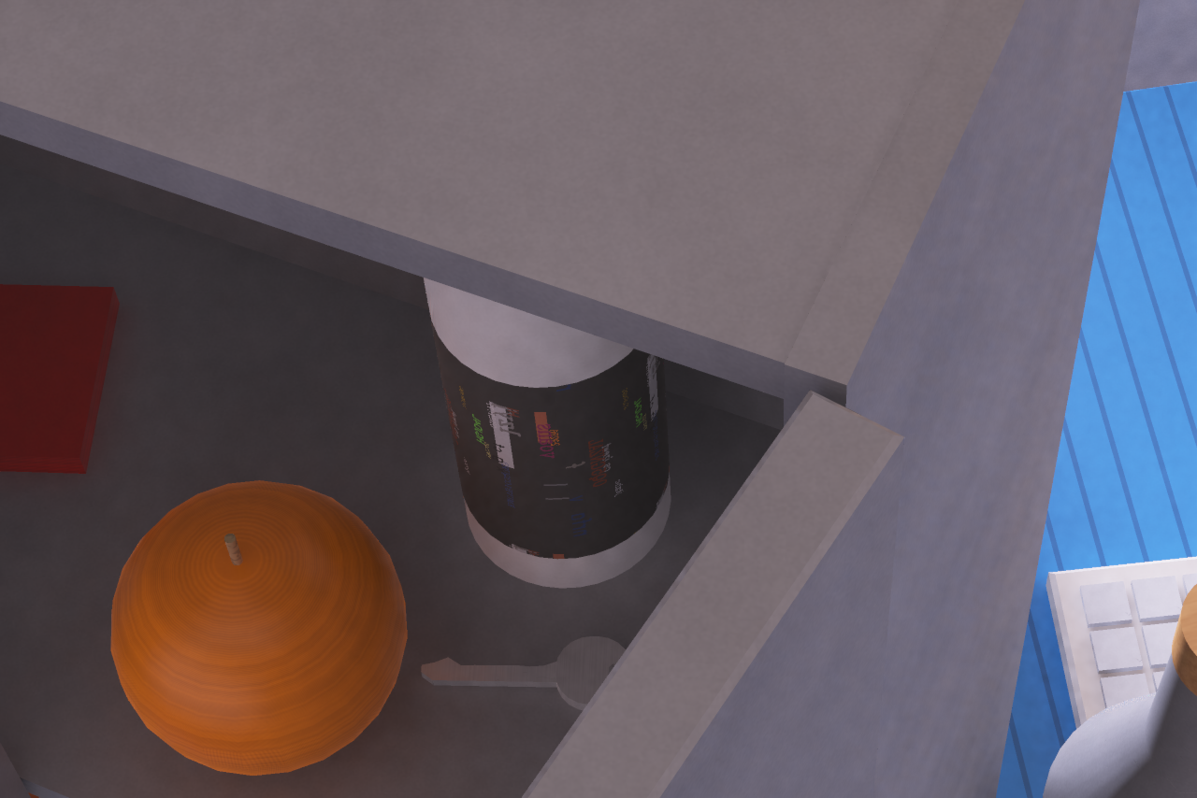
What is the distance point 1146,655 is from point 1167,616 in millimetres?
17

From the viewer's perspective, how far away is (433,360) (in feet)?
2.30

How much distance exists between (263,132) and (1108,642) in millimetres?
645

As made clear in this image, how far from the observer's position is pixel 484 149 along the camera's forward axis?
367 mm

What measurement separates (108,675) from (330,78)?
1.024ft

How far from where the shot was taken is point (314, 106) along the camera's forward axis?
0.37 metres

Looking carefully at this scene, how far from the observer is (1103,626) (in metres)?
0.97

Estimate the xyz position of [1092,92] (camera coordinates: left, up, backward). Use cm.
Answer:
(-8.9, 5.6, -48.0)

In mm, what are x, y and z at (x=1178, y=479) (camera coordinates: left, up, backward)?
(-222, -31, -1015)

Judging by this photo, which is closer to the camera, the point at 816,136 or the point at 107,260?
the point at 816,136

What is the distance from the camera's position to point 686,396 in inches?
27.13

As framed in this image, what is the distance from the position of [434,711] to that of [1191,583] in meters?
0.42

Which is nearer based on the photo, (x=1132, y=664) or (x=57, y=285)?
(x=57, y=285)

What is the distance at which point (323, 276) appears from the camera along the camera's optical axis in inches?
28.22

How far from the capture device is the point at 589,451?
609 mm

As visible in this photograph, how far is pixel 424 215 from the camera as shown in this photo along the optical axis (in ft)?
1.19

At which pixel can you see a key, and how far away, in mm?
[563, 674], 644 mm

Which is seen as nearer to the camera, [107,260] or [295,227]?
[295,227]
